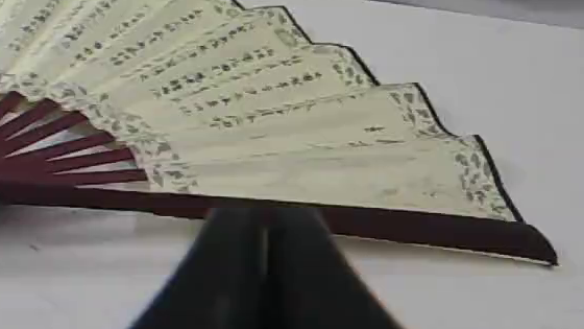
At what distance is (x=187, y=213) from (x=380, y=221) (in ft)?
0.31

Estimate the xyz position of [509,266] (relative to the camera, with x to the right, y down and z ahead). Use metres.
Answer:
(0.103, 0.048, 0.463)

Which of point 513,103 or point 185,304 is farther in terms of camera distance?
point 513,103

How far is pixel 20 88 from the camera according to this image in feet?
1.63

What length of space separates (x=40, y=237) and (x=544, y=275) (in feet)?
0.77

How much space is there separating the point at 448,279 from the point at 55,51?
253 millimetres

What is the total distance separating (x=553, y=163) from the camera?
54.7 centimetres

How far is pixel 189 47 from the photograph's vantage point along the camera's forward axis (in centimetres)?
56.6

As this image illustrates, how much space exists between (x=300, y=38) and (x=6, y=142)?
224mm

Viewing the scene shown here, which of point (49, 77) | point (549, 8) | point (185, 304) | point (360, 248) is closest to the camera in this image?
point (185, 304)

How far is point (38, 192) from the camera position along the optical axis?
1.332 feet

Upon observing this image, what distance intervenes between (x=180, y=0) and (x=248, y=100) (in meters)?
0.13

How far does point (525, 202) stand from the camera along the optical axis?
20.09 inches

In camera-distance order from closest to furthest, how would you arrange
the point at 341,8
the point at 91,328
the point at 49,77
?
the point at 91,328 < the point at 49,77 < the point at 341,8

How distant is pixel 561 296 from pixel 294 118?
0.17m

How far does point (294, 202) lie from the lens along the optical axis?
45.2cm

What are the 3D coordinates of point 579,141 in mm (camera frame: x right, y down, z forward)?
(171, -14, 572)

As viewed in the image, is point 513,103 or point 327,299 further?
point 513,103

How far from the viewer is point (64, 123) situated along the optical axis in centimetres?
47.0

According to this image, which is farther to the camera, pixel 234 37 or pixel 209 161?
pixel 234 37

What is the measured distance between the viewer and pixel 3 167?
0.43m

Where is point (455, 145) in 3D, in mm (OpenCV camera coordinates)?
(91, -11, 532)

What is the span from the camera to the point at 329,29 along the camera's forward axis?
0.64 metres
